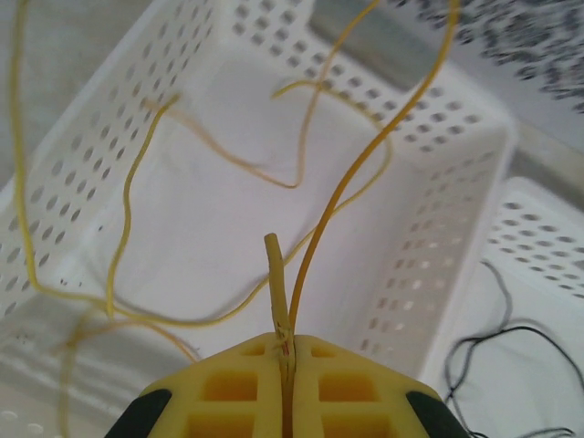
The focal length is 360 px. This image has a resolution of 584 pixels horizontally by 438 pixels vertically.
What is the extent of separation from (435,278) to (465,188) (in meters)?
0.063

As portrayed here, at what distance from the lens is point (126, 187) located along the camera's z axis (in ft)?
0.771

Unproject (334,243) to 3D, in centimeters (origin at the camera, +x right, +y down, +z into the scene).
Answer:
(3.5, 1.5, 26.1)

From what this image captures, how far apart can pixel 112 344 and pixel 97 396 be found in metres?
0.030

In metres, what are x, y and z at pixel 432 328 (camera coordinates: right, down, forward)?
(0.076, 0.055, 0.185)

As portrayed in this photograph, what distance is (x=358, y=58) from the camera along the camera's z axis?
228 mm

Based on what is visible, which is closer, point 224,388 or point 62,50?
point 224,388

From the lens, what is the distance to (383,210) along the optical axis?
0.897 feet

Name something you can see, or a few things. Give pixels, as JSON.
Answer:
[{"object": "yellow cable", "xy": [354, 167]}]

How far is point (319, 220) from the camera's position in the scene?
0.856 ft

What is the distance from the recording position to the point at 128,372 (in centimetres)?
21.8

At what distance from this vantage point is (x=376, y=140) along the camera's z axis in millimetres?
274

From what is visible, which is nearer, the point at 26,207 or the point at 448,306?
the point at 26,207

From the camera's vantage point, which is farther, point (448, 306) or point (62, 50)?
point (62, 50)

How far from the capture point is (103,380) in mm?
214

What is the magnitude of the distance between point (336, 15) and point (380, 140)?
0.098 m

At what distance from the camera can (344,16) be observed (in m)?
0.209

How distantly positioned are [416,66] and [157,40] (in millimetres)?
149
